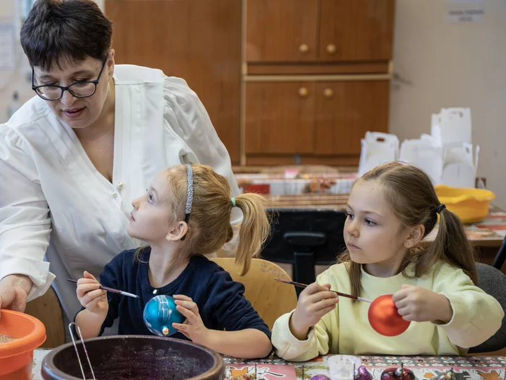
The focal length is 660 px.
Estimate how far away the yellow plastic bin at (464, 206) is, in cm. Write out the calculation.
Edge pixels: (435, 191), (495, 197)
True size ≈ 24.9 cm
Size in pixels = √((495 − 435)² + (197 − 191)²) = 60 px
Depth = focal length × true size / size in pixels = 660 × 24.9 / 60 = 273.9 cm
